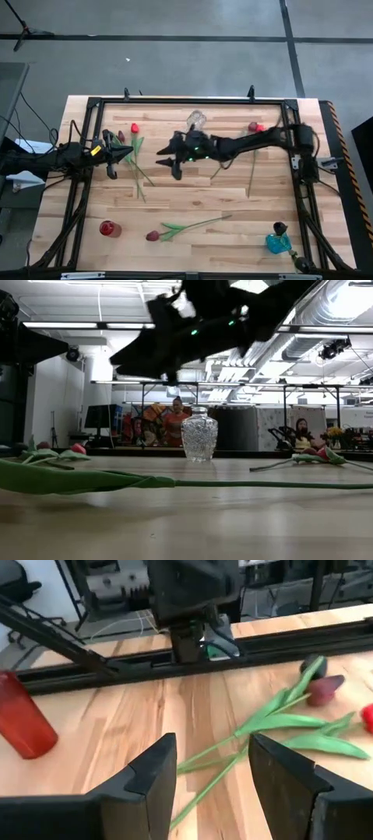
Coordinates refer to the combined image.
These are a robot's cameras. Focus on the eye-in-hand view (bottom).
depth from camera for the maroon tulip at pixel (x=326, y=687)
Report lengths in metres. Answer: In camera coordinates, the maroon tulip at pixel (x=326, y=687) has a depth of 0.313 m.
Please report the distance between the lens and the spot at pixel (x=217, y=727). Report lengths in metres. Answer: The spot at pixel (x=217, y=727) appears at a camera distance of 0.331 m.
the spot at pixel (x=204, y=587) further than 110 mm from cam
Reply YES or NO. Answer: YES
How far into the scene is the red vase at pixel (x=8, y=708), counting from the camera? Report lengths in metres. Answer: The red vase at pixel (x=8, y=708) sits 0.299 m from the camera.
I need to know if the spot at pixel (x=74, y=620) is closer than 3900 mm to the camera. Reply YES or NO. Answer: YES
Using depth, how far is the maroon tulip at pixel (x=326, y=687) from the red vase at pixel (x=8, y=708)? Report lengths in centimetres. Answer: The 3D distance between the maroon tulip at pixel (x=326, y=687) and the red vase at pixel (x=8, y=708) comes to 38.7 cm.
